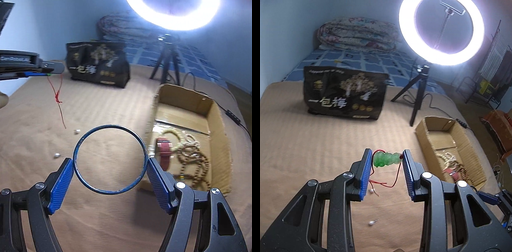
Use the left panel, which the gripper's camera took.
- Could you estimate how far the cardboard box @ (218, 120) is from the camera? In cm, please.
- 26.2 cm
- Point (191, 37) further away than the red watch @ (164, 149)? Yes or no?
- Yes
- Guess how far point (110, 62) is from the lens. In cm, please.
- 37.0 cm
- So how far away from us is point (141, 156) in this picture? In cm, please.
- 25.4 cm
